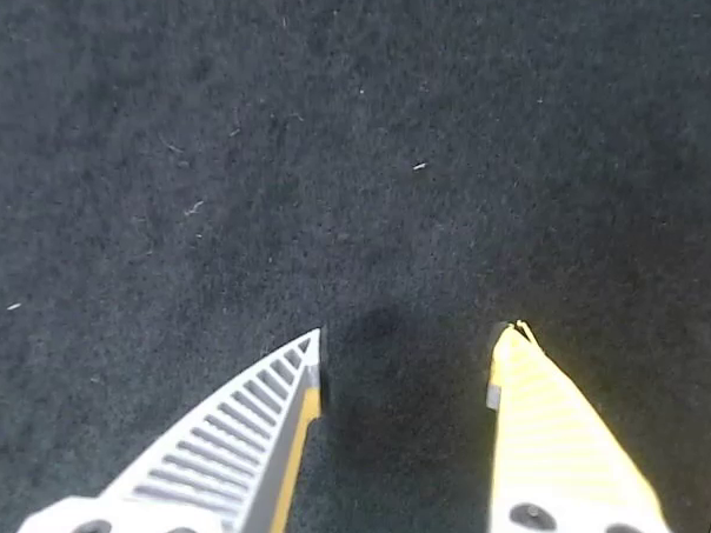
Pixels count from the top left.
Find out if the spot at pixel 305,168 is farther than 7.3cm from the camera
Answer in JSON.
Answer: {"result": true}
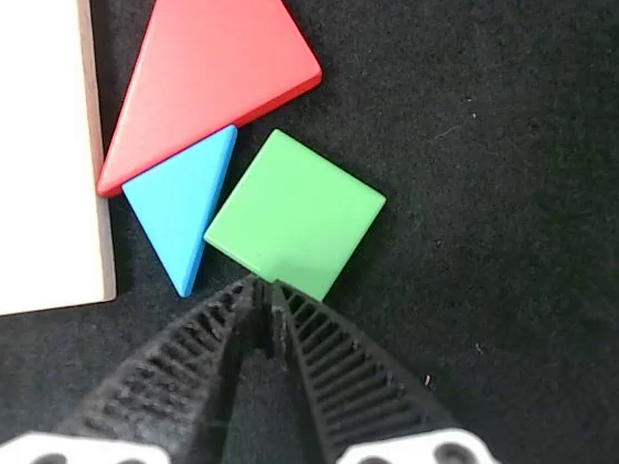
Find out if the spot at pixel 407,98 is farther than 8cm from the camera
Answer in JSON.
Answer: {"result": true}
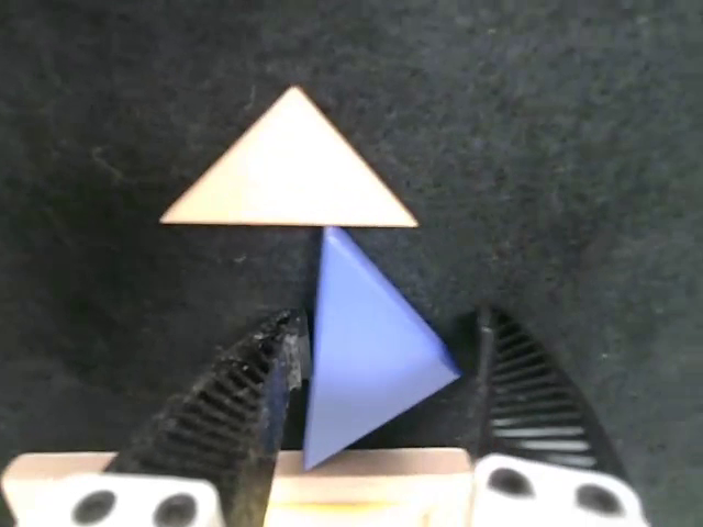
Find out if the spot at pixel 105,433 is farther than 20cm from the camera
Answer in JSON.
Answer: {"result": false}
